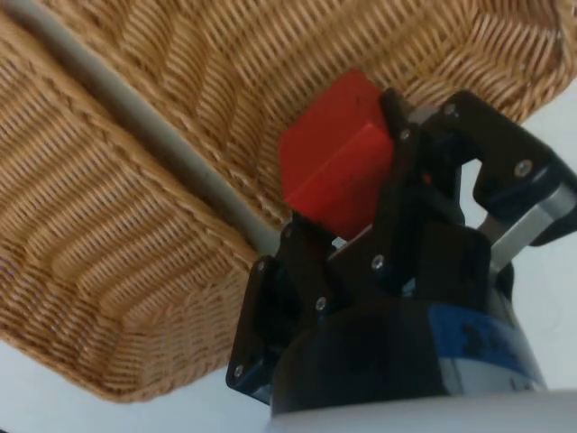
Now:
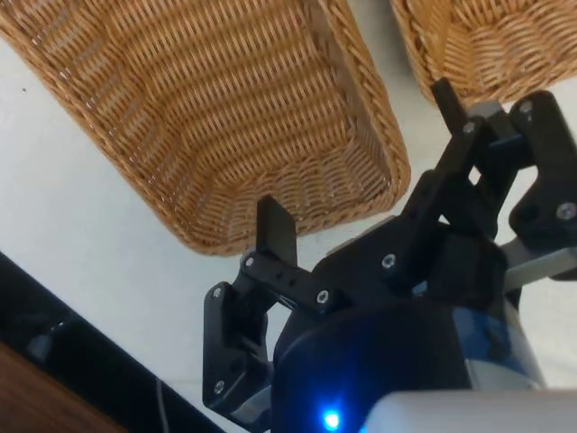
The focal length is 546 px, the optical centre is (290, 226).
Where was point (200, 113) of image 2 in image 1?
[85, 264]
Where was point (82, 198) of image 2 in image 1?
[8, 355]
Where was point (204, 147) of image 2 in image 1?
[102, 292]
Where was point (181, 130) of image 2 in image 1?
[74, 281]
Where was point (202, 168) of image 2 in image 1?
[108, 311]
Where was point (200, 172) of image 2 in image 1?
[107, 316]
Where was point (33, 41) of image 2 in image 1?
out of view
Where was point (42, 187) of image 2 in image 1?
out of view
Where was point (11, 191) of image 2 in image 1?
out of view
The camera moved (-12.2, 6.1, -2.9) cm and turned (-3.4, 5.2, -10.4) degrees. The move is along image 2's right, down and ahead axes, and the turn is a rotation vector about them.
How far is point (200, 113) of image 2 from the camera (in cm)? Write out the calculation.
Same point in image 1: (85, 264)
Lens distortion: small
Without the rotation = (85, 264) rotated by (3.4, -5.2, 10.4) degrees = (26, 189)
Shift in x = 26 - 200 = -174 px
Pixels from centre = 26 - 290 = -264 px
Depth = (focal length * move right - pixels from centre * move ahead) / shift = (546 * (-12.2) - (-264) * (-2.9)) / (-174) = (-6661.2 - 765.6) / (-174) = -7426.8 / (-174) = 42.7 cm
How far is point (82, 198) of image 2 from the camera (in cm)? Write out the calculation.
Same point in image 1: (8, 355)
Lens distortion: small
Without the rotation = (8, 355) rotated by (3.4, -5.2, 10.4) degrees = (-72, 268)
Shift in x = -72 - 82 = -154 px
Pixels from centre = -72 - 290 = -362 px
Depth = (focal length * move right - pixels from centre * move ahead) / shift = (546 * (-12.2) - (-362) * (-2.9)) / (-154) = (-6661.2 - 1049.8) / (-154) = -7711 / (-154) = 50.1 cm
